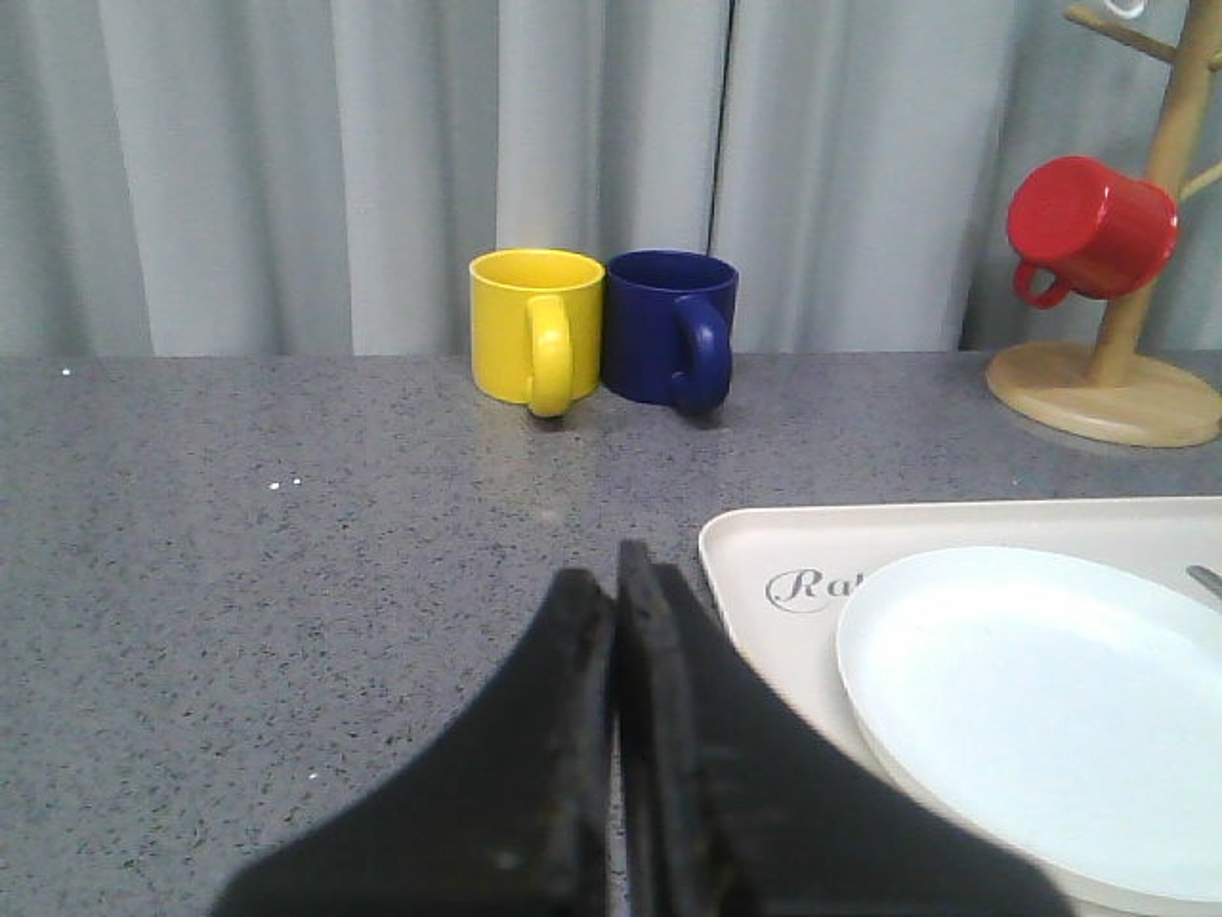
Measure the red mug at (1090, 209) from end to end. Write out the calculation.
True size ≈ 8.6 cm
Endpoints: (1083, 158), (1102, 298)
Size in pixels = sqrt((1102 - 1083)^2 + (298 - 158)^2) = 141 px
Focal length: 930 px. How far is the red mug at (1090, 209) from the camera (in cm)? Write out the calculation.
Depth = focal length * true size / size in pixels = 930 * 8.6 / 141 = 56.7 cm
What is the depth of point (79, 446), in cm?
54.4
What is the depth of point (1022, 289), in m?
0.601
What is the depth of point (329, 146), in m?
0.632
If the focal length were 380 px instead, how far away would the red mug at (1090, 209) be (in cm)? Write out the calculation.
Depth = focal length * true size / size in pixels = 380 * 8.6 / 141 = 23.2 cm
